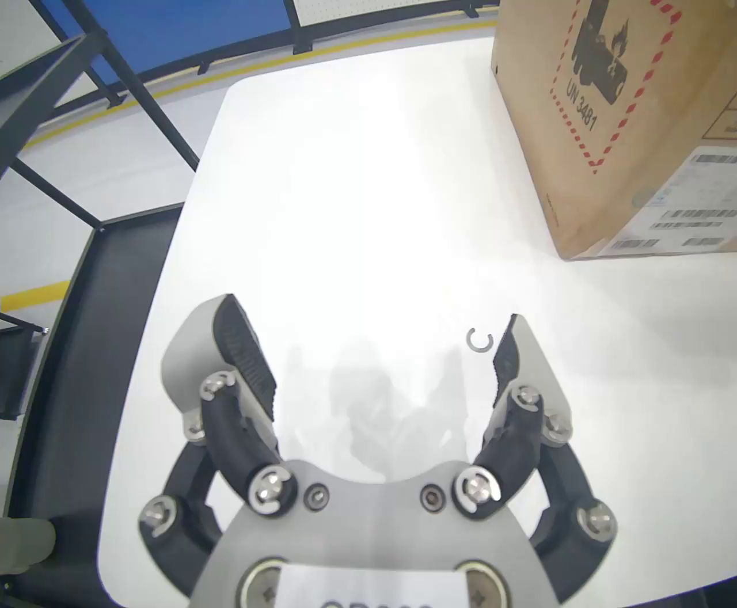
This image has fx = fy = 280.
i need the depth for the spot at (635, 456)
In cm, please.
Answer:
15.4 centimeters.
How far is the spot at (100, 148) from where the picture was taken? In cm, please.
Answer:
158.6 centimeters.
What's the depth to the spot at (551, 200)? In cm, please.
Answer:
22.1 centimeters.
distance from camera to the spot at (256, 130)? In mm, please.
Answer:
338 millimeters.
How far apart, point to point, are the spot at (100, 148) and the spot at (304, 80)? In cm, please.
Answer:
213.4 centimeters.
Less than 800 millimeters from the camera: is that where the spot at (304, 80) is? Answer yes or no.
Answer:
Yes.
